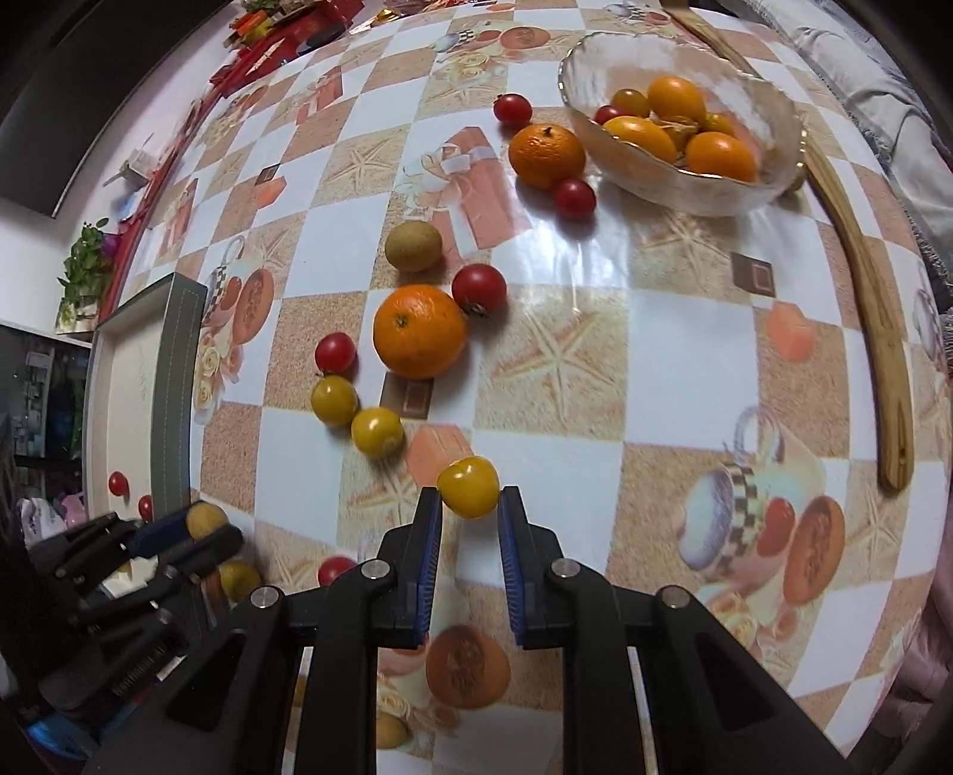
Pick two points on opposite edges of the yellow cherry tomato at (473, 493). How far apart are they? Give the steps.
Actual size: about 2.0 cm
Endpoints: (457, 461), (484, 514)
Apparent size = sqrt((484 - 457)^2 + (514 - 461)^2) = 59 px
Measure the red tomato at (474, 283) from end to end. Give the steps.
Actual size: about 2.3 cm
Endpoints: (460, 269), (499, 308)
Apparent size = sqrt((499 - 460)^2 + (308 - 269)^2) = 55 px
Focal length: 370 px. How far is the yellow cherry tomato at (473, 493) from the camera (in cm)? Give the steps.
Distance from the camera = focal length * actual size / apparent size = 370 * 2.0 / 59 = 12.5 cm
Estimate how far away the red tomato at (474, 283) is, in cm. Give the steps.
Distance from the camera = focal length * actual size / apparent size = 370 * 2.3 / 55 = 15.5 cm
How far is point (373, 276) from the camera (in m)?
0.18
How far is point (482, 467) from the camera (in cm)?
12.3
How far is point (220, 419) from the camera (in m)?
0.20
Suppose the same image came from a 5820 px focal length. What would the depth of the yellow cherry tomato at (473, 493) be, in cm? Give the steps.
Distance from the camera = focal length * actual size / apparent size = 5820 * 2.0 / 59 = 197.3 cm
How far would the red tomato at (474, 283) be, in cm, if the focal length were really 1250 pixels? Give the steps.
Distance from the camera = focal length * actual size / apparent size = 1250 * 2.3 / 55 = 52.3 cm
